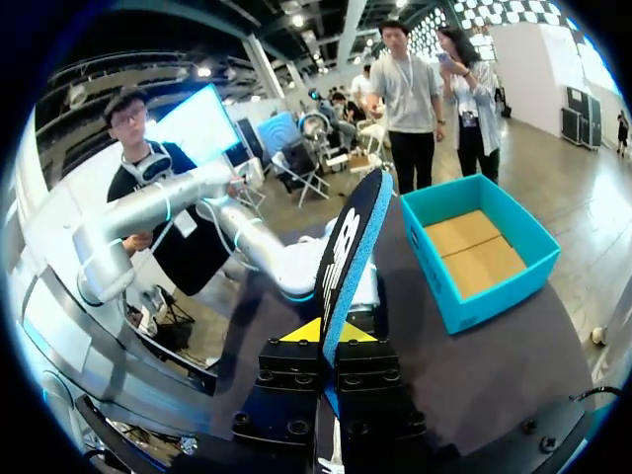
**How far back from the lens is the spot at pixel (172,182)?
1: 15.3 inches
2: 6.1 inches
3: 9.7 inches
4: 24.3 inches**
1

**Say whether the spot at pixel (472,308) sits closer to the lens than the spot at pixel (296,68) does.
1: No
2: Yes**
2

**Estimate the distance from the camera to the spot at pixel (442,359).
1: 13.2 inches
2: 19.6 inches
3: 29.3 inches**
1

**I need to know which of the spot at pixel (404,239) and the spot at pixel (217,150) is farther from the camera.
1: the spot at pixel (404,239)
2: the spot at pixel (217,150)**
2

